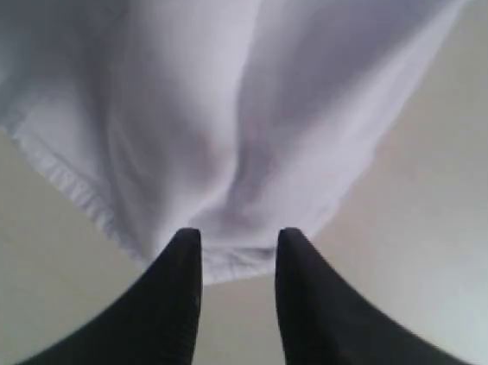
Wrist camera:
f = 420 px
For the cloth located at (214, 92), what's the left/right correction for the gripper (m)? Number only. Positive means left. 0.007
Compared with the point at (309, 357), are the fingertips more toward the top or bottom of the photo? top
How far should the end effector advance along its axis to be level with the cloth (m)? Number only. 0.047
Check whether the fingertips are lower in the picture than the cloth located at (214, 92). yes
